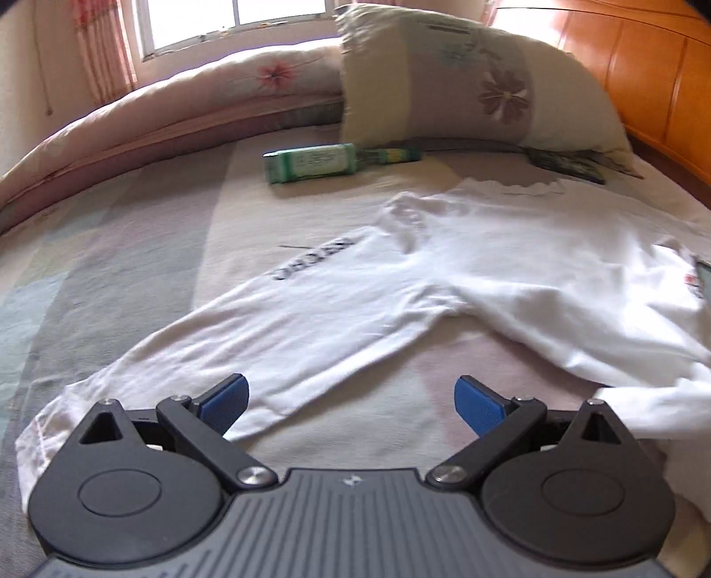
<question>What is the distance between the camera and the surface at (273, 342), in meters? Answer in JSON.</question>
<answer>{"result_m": 0.246}</answer>
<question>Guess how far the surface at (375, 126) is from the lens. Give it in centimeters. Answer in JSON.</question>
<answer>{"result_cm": 48.7}</answer>
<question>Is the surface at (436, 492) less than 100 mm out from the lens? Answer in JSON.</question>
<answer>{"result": true}</answer>
